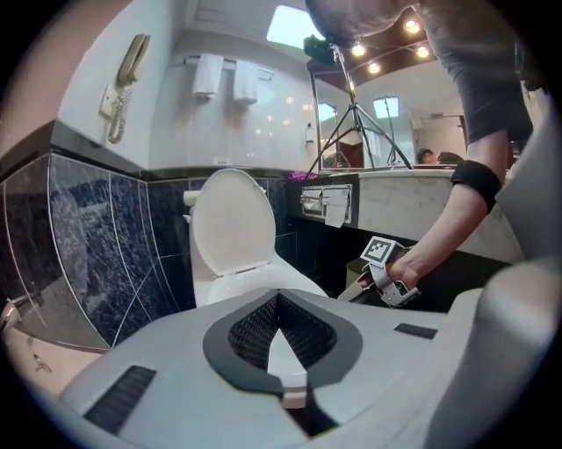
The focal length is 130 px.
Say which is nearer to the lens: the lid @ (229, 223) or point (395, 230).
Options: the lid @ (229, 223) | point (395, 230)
point (395, 230)
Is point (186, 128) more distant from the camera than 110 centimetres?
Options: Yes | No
No
